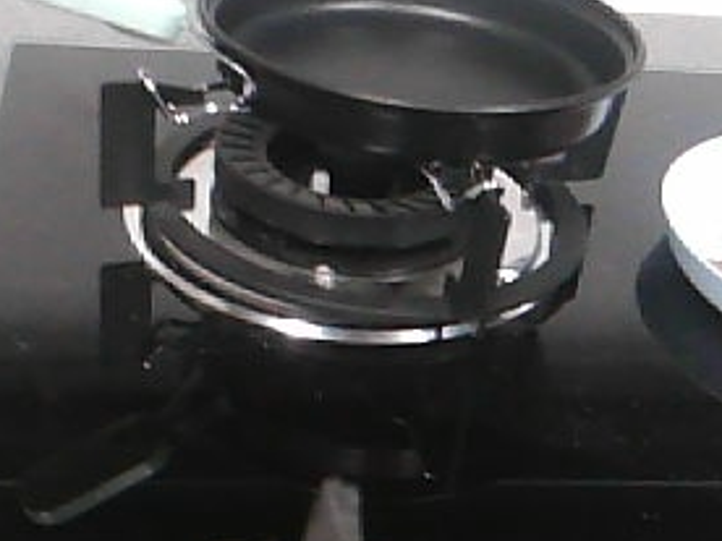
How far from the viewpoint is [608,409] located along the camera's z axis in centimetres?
43.2

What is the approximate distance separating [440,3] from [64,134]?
17.2 cm

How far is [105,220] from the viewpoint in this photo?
50.2 cm

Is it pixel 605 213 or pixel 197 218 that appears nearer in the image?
pixel 197 218

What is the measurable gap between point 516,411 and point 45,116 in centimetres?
27.1

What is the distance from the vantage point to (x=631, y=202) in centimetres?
56.2

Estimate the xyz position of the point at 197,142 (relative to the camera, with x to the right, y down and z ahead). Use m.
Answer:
(-0.065, -0.051, 0.514)

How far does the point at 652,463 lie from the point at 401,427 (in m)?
0.08

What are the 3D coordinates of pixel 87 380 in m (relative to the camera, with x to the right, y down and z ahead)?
(-0.089, 0.036, 0.415)

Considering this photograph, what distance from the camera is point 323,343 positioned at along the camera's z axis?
17.48 inches

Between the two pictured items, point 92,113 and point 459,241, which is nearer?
point 459,241

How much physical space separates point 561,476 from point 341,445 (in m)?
0.07

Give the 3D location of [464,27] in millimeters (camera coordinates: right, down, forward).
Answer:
(43, -100, 542)

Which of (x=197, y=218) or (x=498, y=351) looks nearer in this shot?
(x=498, y=351)

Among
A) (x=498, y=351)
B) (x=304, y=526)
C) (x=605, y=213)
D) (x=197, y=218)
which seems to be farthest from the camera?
(x=605, y=213)

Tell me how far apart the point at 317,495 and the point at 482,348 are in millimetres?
102

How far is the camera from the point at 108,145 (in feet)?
1.52

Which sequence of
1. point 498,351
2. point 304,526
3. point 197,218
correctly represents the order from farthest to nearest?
point 197,218 → point 498,351 → point 304,526

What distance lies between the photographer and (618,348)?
0.46 m

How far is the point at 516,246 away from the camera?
0.50 m

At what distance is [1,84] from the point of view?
604mm

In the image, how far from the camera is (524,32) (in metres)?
0.53

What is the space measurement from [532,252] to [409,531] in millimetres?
161
